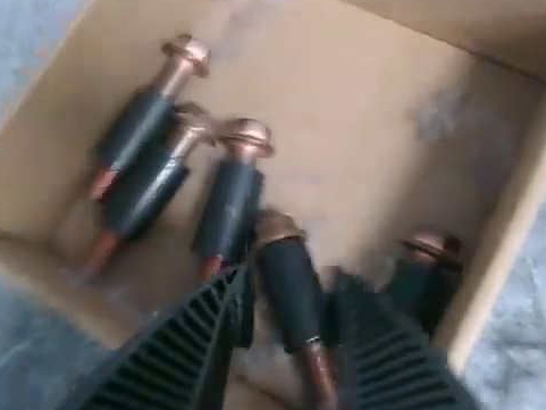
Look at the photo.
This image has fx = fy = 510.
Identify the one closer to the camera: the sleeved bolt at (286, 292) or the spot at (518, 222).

spot at (518, 222)

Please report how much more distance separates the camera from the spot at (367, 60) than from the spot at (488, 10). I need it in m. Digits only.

0.035

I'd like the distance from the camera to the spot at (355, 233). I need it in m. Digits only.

0.196

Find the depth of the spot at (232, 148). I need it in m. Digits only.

0.200

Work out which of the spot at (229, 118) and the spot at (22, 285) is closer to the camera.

spot at (22, 285)

